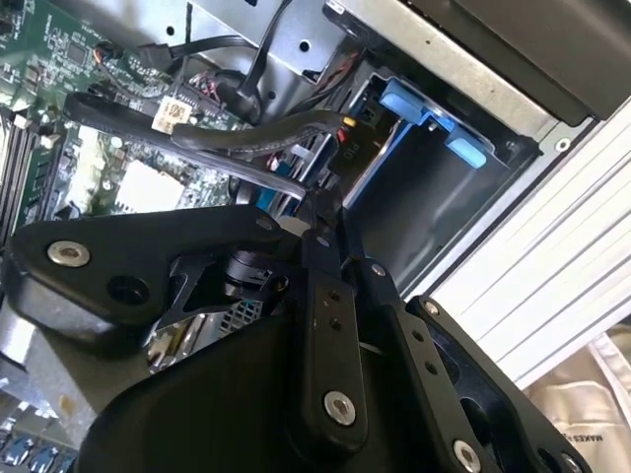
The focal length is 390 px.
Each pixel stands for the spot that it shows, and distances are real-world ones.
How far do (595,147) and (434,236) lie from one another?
0.673ft

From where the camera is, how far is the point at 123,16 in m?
0.268

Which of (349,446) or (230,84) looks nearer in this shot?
(349,446)

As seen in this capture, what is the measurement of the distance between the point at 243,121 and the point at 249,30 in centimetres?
10.6

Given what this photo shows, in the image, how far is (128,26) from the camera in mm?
271

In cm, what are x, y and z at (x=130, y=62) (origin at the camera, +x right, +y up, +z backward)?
(-13.0, 12.2, -27.3)

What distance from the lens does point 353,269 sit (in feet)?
0.395

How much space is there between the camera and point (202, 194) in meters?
0.321

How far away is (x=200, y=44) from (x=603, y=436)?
655 mm

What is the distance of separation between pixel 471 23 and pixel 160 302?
0.121m

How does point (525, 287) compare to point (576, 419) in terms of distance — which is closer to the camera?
point (525, 287)

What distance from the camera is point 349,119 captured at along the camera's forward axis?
15.0 centimetres

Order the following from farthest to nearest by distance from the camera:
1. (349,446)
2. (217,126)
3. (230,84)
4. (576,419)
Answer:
1. (576,419)
2. (217,126)
3. (230,84)
4. (349,446)

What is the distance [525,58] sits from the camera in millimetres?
125

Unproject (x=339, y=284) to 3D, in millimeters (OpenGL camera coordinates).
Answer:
(6, -12, -100)

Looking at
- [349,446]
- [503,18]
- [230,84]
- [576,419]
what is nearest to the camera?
[349,446]

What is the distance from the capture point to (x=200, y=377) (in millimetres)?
67

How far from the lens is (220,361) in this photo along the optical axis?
2.81 inches

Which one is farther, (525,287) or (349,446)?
(525,287)

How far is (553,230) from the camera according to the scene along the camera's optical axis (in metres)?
0.338

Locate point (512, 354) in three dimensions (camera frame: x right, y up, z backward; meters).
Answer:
(0.211, -0.127, -0.413)

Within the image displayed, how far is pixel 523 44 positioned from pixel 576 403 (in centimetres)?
60.8

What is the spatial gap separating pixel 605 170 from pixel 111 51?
0.381 m
